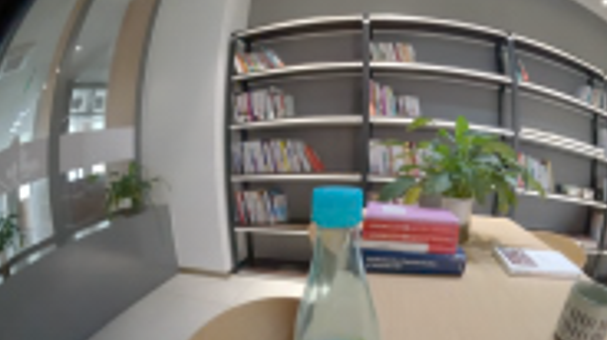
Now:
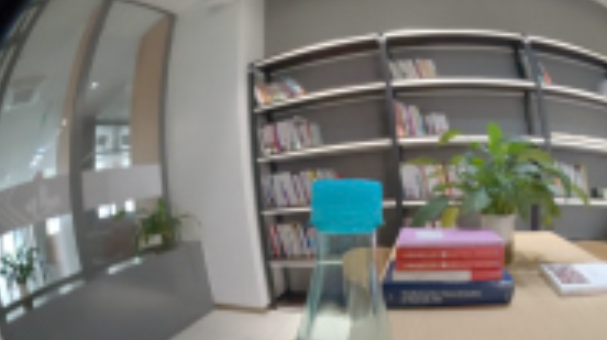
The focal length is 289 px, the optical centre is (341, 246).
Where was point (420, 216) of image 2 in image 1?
[386, 192]
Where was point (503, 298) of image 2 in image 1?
[456, 270]
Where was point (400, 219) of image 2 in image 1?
[365, 192]
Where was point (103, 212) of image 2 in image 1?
[73, 176]
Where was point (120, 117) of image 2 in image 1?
[97, 80]
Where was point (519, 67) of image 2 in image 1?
[499, 62]
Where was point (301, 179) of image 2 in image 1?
[271, 149]
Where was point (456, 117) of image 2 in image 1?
[429, 101]
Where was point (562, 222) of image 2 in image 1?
[521, 212]
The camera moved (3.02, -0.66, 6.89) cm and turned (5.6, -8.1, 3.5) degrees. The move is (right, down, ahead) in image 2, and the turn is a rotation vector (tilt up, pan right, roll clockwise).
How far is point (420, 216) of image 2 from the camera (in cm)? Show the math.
Match in image 1: (386, 192)
Lens distortion: small
Corrected for the turn = (386, 192) rotated by (-5.6, 8.1, -3.5) degrees = (426, 216)
Shift in x = 426 - 420 = 6 px, too small to triangulate
Estimated depth ≈ 66.2 cm
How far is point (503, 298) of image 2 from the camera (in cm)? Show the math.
Match in image 1: (456, 270)
Lens distortion: too large to triangulate
Estimated depth ≈ 46.6 cm
